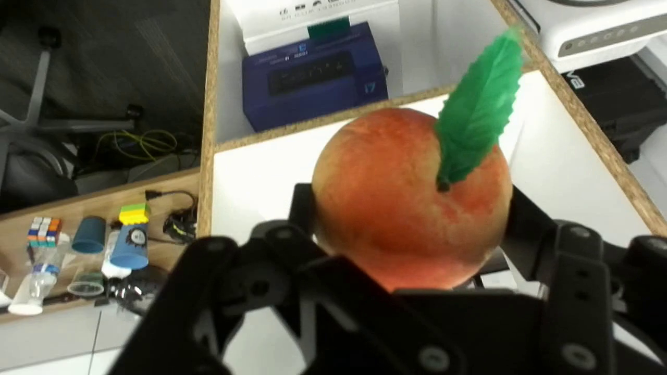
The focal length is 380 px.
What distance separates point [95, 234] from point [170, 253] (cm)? 21.7
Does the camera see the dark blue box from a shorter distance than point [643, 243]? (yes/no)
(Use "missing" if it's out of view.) no
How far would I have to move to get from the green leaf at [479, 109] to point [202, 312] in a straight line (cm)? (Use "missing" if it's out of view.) 9.5
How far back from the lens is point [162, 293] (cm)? 9.1
